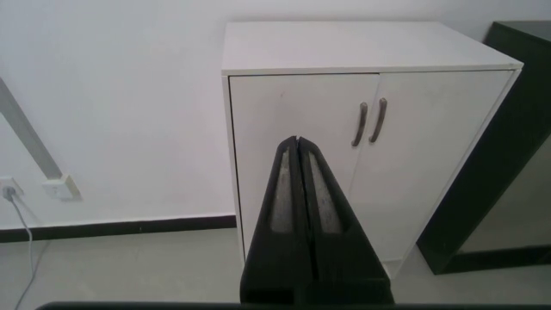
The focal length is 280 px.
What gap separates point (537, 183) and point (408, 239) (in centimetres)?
31.9

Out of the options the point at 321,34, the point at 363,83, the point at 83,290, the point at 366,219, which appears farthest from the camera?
the point at 83,290

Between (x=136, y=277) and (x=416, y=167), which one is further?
(x=136, y=277)

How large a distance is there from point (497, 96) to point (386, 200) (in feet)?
0.93

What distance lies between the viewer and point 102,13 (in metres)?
0.57

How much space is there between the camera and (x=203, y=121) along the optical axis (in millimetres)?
750

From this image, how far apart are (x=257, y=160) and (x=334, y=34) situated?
28.4cm

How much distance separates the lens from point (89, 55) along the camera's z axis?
0.62 metres

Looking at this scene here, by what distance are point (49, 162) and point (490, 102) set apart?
1039mm

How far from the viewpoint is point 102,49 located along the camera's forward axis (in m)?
0.62

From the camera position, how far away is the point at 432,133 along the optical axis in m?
0.52

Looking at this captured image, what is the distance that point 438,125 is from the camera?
0.51 m

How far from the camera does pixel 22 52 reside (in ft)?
1.99

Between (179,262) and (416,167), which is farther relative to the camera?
(179,262)

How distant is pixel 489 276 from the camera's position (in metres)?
0.94

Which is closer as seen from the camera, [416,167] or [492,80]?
[492,80]

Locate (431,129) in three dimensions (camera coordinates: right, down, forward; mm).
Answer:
(288, -52, 516)

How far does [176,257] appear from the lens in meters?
0.95

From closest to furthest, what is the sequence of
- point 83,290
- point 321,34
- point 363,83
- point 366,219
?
point 363,83 < point 321,34 < point 366,219 < point 83,290

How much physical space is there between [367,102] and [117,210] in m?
0.86

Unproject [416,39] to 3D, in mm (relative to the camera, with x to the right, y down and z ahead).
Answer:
(271, -227, 539)

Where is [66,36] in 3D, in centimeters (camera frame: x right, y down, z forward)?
(-43.6, -25.5, 59.4)

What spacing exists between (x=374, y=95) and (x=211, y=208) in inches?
27.45
